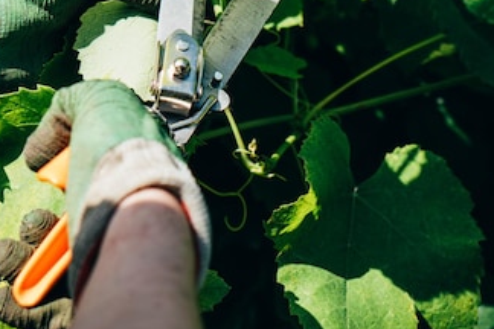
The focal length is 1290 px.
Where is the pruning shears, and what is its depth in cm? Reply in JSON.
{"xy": [186, 57], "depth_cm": 76.3}
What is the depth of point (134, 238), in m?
0.639
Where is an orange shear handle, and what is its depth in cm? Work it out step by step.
Position in the image: (49, 247)
Edge pixels: (32, 306), (67, 146)
Span in the image = sqrt((67 - 32)^2 + (306 - 146)^2) = 164 px
Physical span: about 8.9 cm
Depth = focal length * physical span / span in the image = 1290 * 8.9 / 164 = 70.0 cm
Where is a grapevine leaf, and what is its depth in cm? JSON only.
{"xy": [378, 253], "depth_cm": 85.7}
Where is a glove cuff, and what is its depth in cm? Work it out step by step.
Position in the image: (124, 183)
Edge pixels: (70, 235), (189, 172)
Span in the image = sqrt((189 - 70)^2 + (235 - 172)^2) = 135 px
Physical span: about 7.0 cm
Depth = focal length * physical span / span in the image = 1290 * 7.0 / 135 = 66.9 cm
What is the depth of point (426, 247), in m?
0.855
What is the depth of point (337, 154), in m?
0.870
